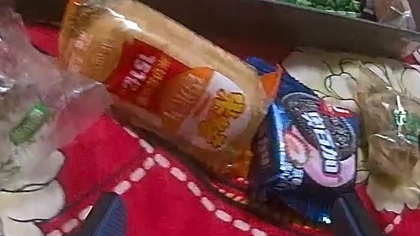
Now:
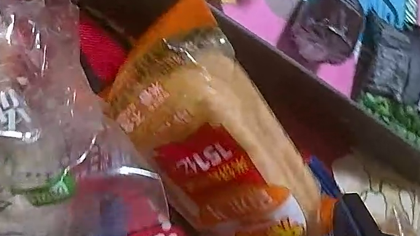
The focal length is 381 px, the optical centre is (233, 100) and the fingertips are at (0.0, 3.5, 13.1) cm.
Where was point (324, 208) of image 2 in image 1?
[265, 82]
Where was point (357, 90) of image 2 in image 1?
out of view
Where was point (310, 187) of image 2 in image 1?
[241, 68]
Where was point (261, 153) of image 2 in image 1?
[175, 49]
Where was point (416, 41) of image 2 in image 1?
out of view
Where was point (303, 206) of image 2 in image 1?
[235, 79]
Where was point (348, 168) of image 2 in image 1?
[302, 63]
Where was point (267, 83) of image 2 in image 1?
[180, 14]
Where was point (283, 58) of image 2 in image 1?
out of view
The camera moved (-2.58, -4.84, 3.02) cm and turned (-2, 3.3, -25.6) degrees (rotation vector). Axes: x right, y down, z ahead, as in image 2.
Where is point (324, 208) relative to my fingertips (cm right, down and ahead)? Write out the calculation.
Match in image 1: (265, 82)
Lens distortion: small
With the camera's turn undone = (265, 82) rotated by (2, -3.3, 25.6) degrees = (251, 80)
Parallax in y = 80 - 208 = -128 px
Pixels from centre = 80 - 100 = -20 px
Depth = (focal length * move down - pixels from centre * move ahead) / parallax = (381 * (-4.84) - (-20) * 3.02) / (-128) = (-1844.04 - (-60.4)) / (-128) = -1783.64 / (-128) = 13.9 cm
Right of the camera ~ 3.5 cm
Down from the camera ~ 4.1 cm
Offset = (right, down, depth) - fingertips = (3.5, 4.1, 13.9) - (0.0, 3.5, 13.1) = (3.5, 0.6, 0.8) cm
Would the fingertips close on that exact spot? maybe
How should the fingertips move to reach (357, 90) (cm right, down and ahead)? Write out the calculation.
Match in image 1: out of view, so can't triangulate
Depth by eye ~ 18.5 cm
Right of the camera ~ 6.3 cm
Down from the camera ~ -0.5 cm
Offset = (right, down, depth) - fingertips = (6.3, -0.5, 18.5) - (0.0, 3.5, 13.1) = (6.3, -4.0, 5.4) cm
Would the fingertips close on that exact spot? no
